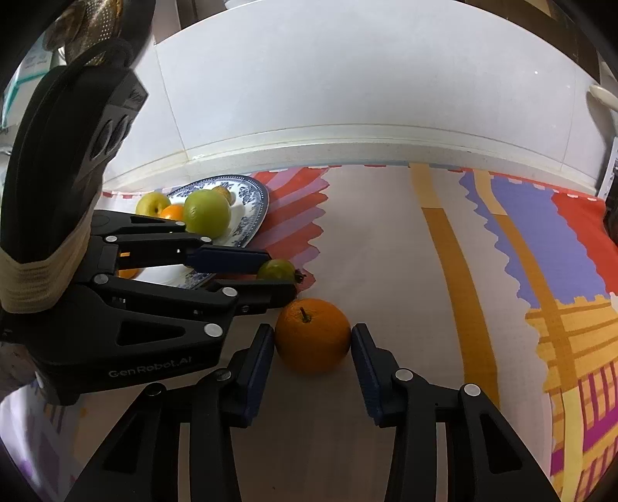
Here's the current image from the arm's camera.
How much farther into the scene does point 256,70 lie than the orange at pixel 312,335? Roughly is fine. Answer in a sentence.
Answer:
Compared with the orange at pixel 312,335, point 256,70 is farther from the lens by 96 millimetres.
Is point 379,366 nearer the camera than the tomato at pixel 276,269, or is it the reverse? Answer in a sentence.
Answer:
Between point 379,366 and the tomato at pixel 276,269, the lens is nearest to point 379,366.
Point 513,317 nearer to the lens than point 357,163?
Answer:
yes
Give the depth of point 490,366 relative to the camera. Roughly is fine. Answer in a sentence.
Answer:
In this image, the depth of point 490,366 is roughly 103 millimetres.
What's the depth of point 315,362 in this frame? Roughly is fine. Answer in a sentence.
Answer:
The distance between the lens and point 315,362 is 103 millimetres.
